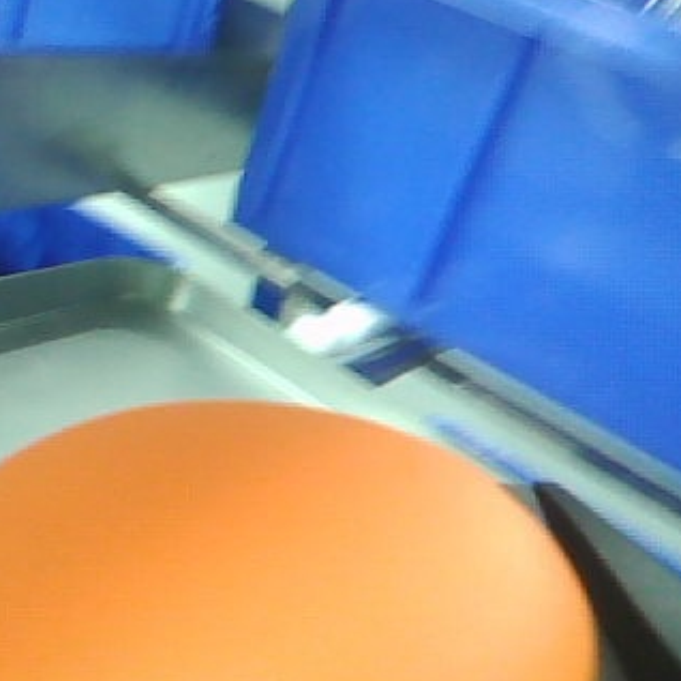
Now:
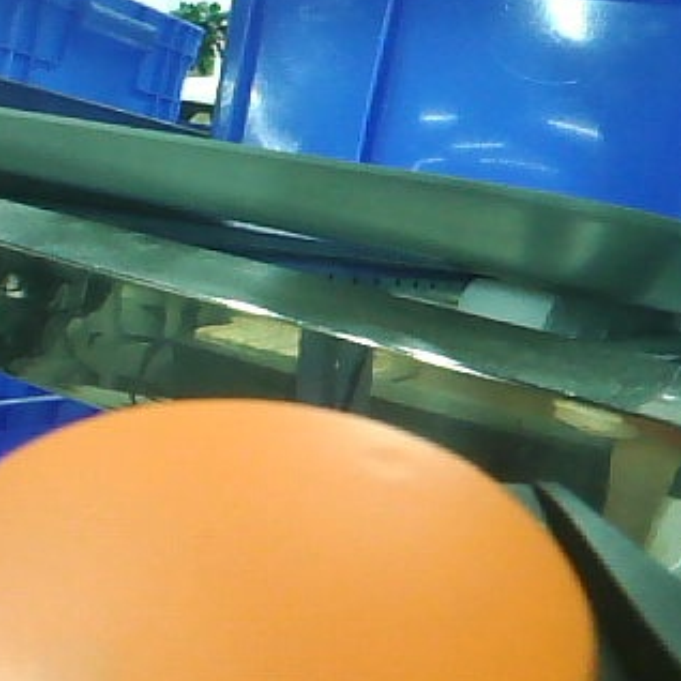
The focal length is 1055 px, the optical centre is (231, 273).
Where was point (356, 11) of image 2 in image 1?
[459, 62]
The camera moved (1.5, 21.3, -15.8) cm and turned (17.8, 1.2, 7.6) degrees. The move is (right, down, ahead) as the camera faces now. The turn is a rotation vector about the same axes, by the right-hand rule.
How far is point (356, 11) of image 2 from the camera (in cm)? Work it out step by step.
In image 1: (459, 62)
Lens distortion: small
With the camera's turn undone = (459, 62) rotated by (-17.8, -1.2, -7.6) degrees = (425, 366)
Parallax in y = 366 − 11 = 355 px
Pixels from centre = 366 − 273 = 93 px
Depth = (focal length × move down − pixels from centre × move ahead) / parallax = (1055 × 21.3 − 93 × (-15.8)) / 355 = (22471.5 − (-1469.4)) / 355 = 23940.9 / 355 = 67.4 cm
